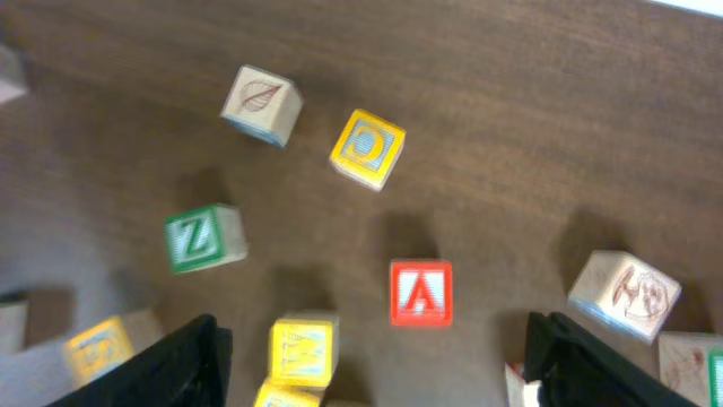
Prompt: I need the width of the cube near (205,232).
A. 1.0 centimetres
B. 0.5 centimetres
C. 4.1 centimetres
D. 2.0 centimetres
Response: C. 4.1 centimetres

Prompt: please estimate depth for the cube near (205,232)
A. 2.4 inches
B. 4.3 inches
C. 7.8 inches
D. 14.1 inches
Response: C. 7.8 inches

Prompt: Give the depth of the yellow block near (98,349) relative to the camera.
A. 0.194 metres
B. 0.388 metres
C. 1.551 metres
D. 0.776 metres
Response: A. 0.194 metres

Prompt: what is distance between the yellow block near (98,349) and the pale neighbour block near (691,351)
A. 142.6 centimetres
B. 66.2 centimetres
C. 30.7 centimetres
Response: C. 30.7 centimetres

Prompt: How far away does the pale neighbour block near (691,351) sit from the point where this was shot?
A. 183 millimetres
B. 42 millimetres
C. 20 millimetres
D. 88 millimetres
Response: A. 183 millimetres

